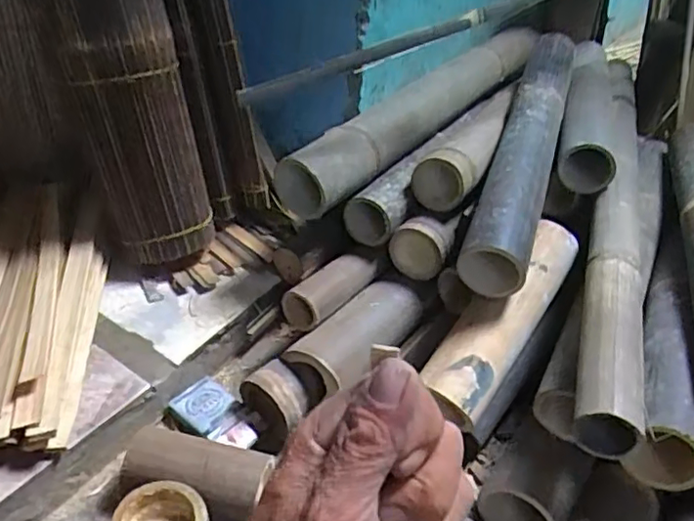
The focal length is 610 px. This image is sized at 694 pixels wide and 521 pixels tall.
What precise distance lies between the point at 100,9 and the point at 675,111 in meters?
0.86

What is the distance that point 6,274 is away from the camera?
0.66 metres

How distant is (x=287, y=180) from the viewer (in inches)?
26.84

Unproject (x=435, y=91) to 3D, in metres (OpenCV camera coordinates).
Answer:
(0.120, -0.229, 0.812)

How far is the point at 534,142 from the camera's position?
693 mm

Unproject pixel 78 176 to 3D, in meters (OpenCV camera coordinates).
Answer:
(-0.333, -0.105, 0.776)

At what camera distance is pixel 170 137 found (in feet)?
2.22

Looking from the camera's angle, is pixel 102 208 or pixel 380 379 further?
pixel 102 208

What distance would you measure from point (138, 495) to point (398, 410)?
363 millimetres

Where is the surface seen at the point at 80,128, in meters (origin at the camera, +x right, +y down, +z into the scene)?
(-0.307, -0.153, 0.721)

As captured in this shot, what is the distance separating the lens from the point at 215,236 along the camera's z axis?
765 millimetres

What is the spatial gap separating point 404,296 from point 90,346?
338 millimetres

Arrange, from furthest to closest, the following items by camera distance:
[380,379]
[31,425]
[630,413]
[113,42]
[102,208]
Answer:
[102,208] > [113,42] > [31,425] > [630,413] > [380,379]

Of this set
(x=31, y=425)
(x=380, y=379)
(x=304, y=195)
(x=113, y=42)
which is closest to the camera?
(x=380, y=379)

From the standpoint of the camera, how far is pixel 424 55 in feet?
2.48

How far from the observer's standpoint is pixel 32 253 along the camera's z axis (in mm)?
678

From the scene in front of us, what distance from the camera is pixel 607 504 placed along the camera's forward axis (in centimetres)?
56.3

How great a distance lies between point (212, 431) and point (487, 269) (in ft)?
1.03

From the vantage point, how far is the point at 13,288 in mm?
649

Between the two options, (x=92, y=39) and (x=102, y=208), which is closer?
(x=92, y=39)

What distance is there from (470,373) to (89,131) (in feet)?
1.66

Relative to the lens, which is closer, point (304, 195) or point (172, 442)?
point (172, 442)

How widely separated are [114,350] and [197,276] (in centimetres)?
12.7
